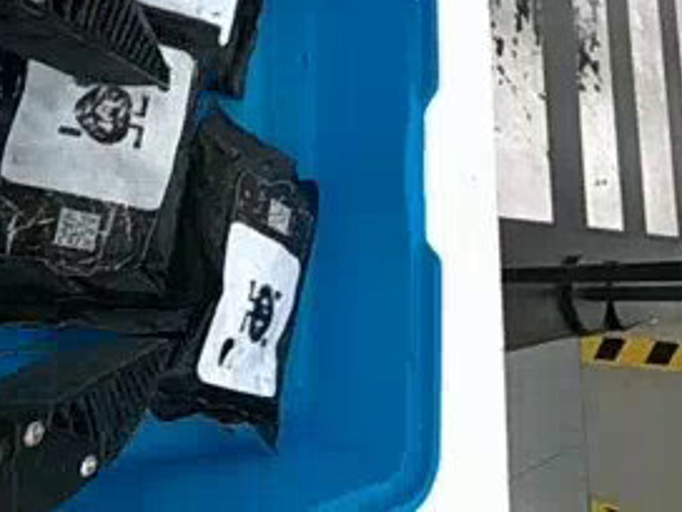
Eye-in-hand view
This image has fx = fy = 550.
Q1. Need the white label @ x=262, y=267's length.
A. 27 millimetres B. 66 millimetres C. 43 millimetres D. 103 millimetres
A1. B

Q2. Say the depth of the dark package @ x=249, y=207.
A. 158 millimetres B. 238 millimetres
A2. B

